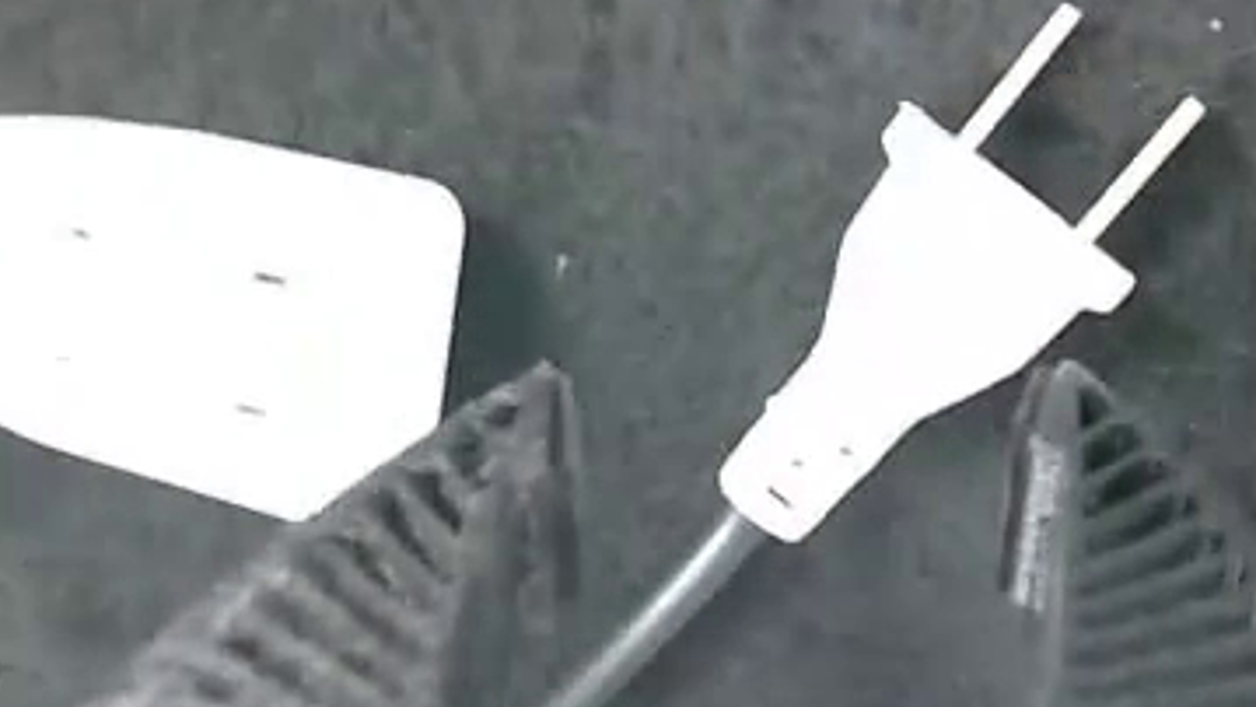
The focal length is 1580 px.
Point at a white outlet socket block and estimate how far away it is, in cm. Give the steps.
Position in the image: (183, 306)
Opposite edges: (142, 473), (214, 135)
Size in pixels = √((214 - 142)² + (473 - 135)²) = 346 px
Actual size ≈ 3.2 cm
Distance = focal length × actual size / size in pixels = 1580 × 3.2 / 346 = 14.6 cm
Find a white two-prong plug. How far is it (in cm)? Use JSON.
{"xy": [956, 292], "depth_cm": 13.9}
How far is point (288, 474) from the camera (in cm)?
14.3
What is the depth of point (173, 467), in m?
0.147
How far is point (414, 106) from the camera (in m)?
0.157
